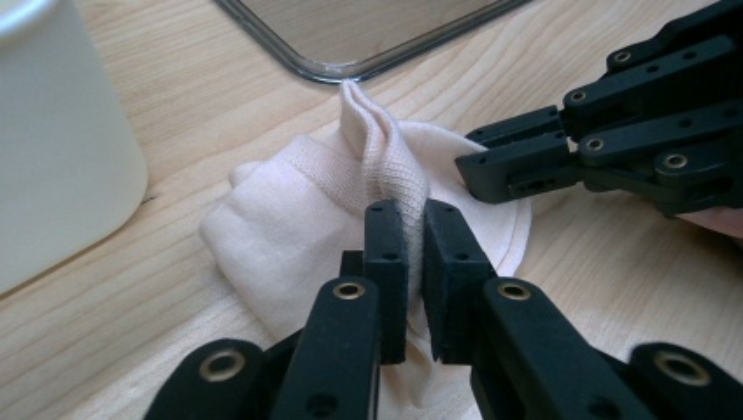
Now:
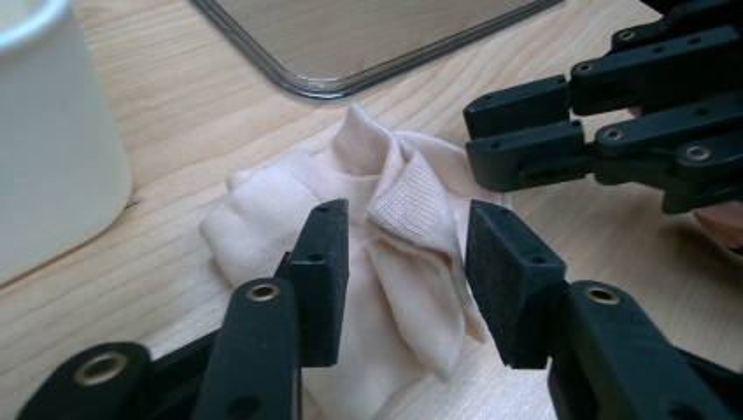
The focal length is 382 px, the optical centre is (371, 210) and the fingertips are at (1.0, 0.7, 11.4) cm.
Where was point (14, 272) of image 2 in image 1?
[37, 269]
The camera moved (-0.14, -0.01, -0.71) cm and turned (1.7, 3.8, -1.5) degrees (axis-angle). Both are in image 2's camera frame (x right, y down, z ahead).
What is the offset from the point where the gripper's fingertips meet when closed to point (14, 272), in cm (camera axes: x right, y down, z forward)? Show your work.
In image 1: (37, 269)
Lens distortion: small
Without the rotation = (37, 269) rotated by (-1.7, -3.8, 1.5) degrees = (-14, 275)
Disparity in x = -14 - 14 = -28 px
Pixels from centre = -14 - 371 = -385 px
Depth = (focal length * move right - pixels from centre * move ahead) / disparity = (382 * (-0.14) - (-385) * (-0.71)) / (-28) = (-53.48 - 273.35) / (-28) = -326.83 / (-28) = 11.7 cm
Right of the camera ≈ -11.1 cm
Down from the camera ≈ 1.9 cm
From the fingertips = (right, down, depth) - fingertips = (-11.1, 1.9, 11.7) - (1.0, 0.7, 11.4) = (-12.1, 1.2, 0.3) cm
Between the fingers? no
